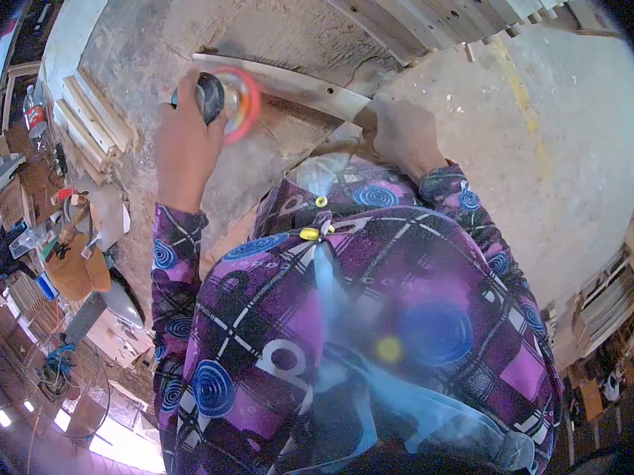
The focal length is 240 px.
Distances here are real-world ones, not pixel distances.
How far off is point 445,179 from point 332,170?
0.135 m

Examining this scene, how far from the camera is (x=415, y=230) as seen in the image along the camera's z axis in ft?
0.496

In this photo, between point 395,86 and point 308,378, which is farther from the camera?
point 395,86

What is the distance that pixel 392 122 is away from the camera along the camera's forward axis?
25.8 centimetres

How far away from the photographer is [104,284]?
513mm

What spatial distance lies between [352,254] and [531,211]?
165.2 centimetres

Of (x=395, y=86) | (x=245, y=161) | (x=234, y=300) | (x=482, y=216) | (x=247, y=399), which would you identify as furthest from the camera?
(x=395, y=86)

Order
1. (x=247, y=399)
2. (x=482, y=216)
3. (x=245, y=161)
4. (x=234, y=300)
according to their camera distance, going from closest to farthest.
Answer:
(x=247, y=399) < (x=234, y=300) < (x=482, y=216) < (x=245, y=161)

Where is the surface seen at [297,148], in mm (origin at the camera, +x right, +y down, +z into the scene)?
(-28, -132, 342)

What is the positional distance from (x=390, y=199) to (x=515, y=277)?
0.198 meters

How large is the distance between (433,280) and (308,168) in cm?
20.8

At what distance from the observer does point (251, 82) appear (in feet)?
0.903

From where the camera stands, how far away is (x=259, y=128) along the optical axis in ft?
1.087

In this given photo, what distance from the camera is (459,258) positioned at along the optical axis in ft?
0.452

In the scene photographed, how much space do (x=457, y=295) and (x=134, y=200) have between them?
0.613 meters

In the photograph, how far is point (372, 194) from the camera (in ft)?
0.847

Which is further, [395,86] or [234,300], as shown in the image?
[395,86]

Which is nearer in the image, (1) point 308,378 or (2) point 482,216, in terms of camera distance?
(1) point 308,378

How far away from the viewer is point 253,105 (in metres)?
0.290

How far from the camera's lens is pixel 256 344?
0.437 feet

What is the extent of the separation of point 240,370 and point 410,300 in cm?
11.0

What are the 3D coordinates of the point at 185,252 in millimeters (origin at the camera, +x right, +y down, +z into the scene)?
(-144, 16, 238)

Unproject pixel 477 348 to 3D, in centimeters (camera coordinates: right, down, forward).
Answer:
(9.5, 6.5, 11.0)
